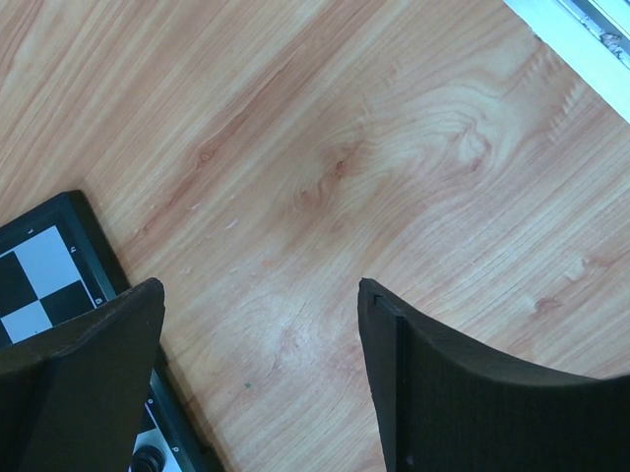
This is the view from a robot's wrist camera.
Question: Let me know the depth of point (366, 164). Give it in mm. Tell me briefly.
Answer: Point (366, 164) is at a depth of 212mm.

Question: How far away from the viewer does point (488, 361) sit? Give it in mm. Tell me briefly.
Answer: The distance between the lens and point (488, 361) is 80mm.

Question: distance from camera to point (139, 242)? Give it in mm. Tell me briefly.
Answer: The depth of point (139, 242) is 233mm.

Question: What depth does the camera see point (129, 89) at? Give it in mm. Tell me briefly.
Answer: The picture puts point (129, 89) at a depth of 218mm.

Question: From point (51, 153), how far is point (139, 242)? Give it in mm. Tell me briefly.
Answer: Between point (51, 153) and point (139, 242), the distance is 73mm.

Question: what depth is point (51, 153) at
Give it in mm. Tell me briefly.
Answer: The distance from the camera to point (51, 153) is 230mm.

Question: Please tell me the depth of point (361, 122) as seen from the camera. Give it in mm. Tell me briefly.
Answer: Point (361, 122) has a depth from the camera of 209mm.

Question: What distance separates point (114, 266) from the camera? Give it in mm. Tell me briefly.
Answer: The depth of point (114, 266) is 231mm.

